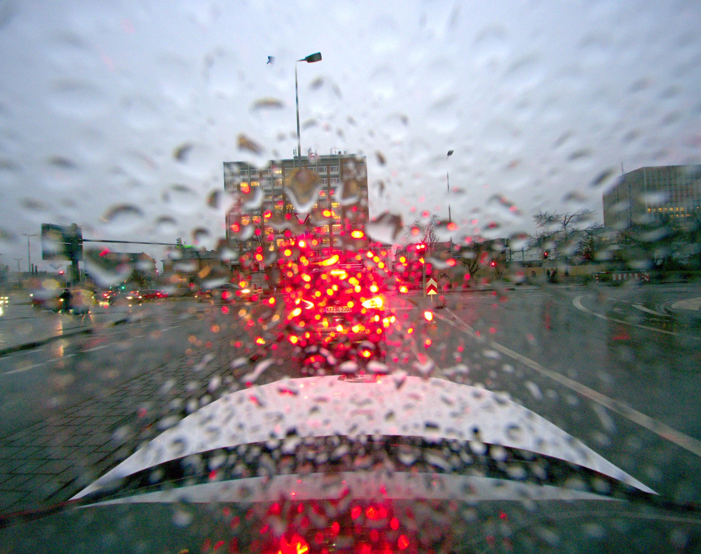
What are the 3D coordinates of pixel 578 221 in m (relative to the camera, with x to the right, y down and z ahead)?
(37.92, -8.99, 44.56)

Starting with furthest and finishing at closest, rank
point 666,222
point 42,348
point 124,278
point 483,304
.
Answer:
point 124,278 > point 666,222 > point 483,304 > point 42,348

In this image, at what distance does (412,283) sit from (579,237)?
155 ft

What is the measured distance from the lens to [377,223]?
51.8 feet

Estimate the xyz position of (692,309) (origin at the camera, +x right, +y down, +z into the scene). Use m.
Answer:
(11.16, 1.12, 8.68)

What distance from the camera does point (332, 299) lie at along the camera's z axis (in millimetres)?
4849

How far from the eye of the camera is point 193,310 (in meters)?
54.4

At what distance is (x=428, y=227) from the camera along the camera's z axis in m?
15.4

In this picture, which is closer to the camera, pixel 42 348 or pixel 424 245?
pixel 42 348

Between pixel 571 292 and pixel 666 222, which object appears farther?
pixel 666 222

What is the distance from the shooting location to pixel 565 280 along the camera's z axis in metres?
34.7

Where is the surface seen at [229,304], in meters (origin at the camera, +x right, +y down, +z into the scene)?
(-13.28, 3.01, 27.64)

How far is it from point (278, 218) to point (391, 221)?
666 cm

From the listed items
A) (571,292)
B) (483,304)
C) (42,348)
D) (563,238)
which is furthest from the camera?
(563,238)

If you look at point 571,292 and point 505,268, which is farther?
point 505,268

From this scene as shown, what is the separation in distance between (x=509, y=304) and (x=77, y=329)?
1760 cm

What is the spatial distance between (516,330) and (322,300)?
548 cm

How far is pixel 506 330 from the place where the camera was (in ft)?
22.4

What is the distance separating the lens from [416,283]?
12.6 meters

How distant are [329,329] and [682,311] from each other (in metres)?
11.6

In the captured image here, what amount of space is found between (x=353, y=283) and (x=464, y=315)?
8694mm

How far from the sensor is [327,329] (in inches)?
184

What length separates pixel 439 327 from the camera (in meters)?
12.2
